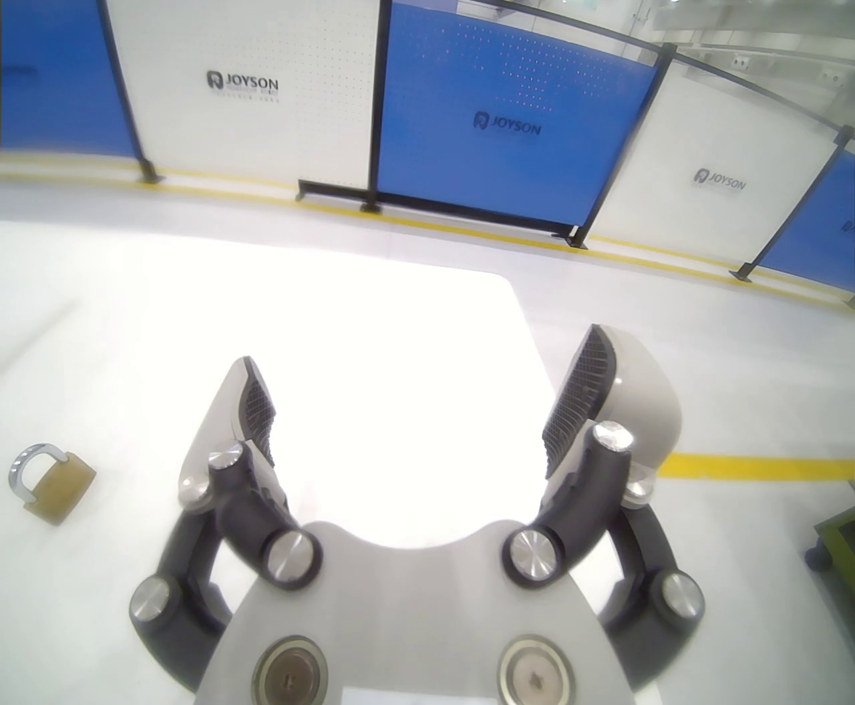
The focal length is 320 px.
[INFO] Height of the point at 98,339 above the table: 0.0 inches.
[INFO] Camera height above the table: 11.1 inches.
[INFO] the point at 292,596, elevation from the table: 8.2 inches.
